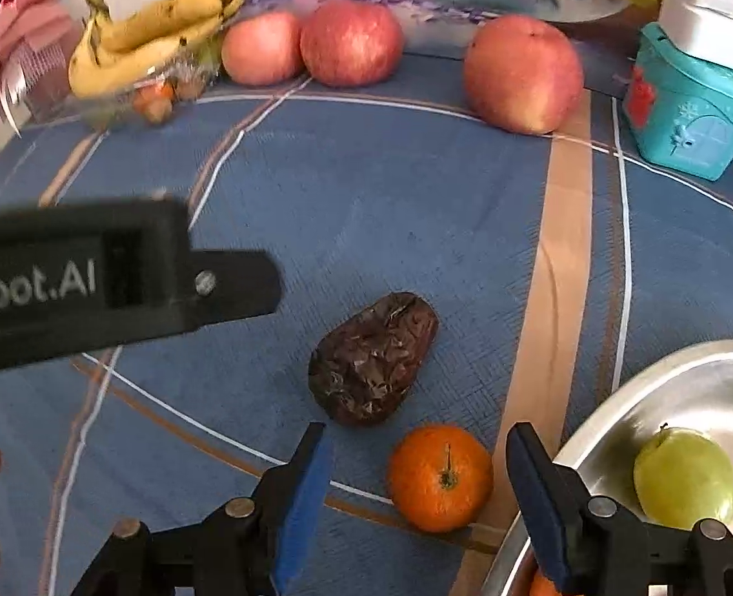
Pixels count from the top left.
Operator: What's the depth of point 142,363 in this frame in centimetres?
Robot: Close to 17.6 centimetres.
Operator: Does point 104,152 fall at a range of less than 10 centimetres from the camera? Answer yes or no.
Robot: No
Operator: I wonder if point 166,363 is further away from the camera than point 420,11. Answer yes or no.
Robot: No
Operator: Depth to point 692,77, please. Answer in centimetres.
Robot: 13.4 centimetres, roughly.
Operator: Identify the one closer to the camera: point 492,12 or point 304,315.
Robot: That's point 304,315.
